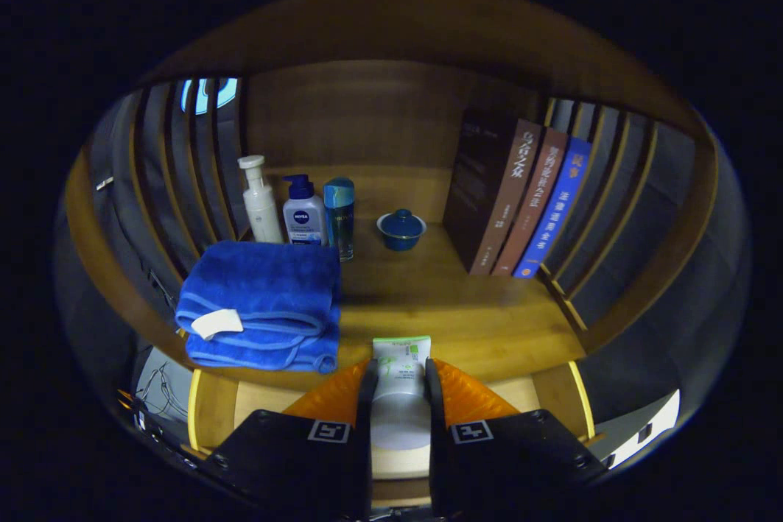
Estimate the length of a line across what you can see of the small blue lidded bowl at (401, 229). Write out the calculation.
True size ≈ 7.2 cm
Edge pixels: (381, 238), (424, 221)
Size in pixels = √((424 − 381)² + (238 − 221)²) = 46 px
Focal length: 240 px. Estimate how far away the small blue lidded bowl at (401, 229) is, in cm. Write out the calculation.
Depth = focal length × true size / size in pixels = 240 × 7.2 / 46 = 37.6 cm
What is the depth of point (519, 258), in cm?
34.2
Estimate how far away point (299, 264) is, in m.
0.25
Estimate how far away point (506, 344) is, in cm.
26.6
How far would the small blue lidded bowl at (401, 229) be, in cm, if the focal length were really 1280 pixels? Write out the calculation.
Depth = focal length × true size / size in pixels = 1280 × 7.2 / 46 = 200.3 cm
